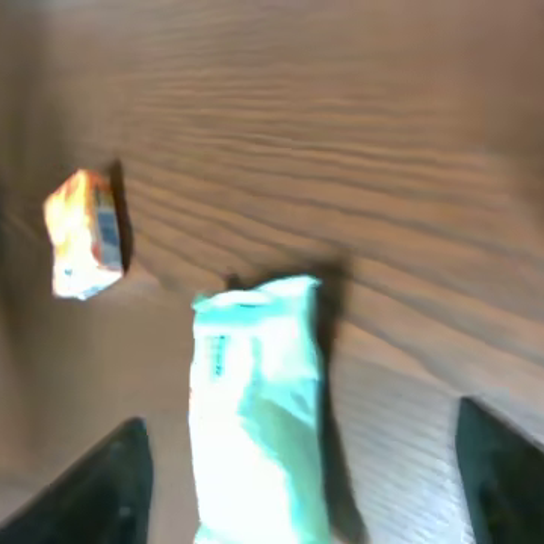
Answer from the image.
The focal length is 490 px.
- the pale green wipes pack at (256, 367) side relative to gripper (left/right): left
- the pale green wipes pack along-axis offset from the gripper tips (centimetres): 10.1
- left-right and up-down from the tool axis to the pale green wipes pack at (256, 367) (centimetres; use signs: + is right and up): -1.4, -5.4
